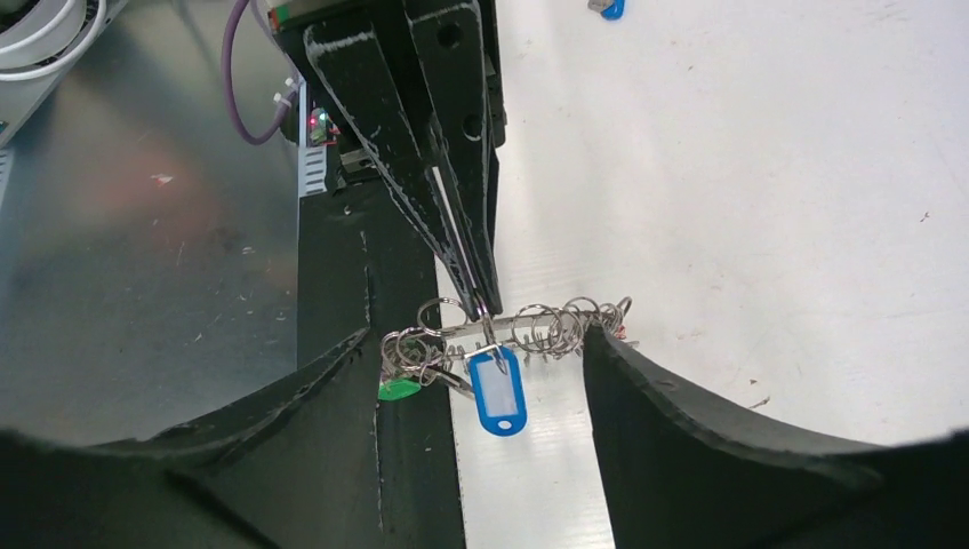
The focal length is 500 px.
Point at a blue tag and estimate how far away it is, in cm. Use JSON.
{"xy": [499, 395], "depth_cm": 21.4}
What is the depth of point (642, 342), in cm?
38.9
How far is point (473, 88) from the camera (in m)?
0.163
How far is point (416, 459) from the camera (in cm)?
38.0
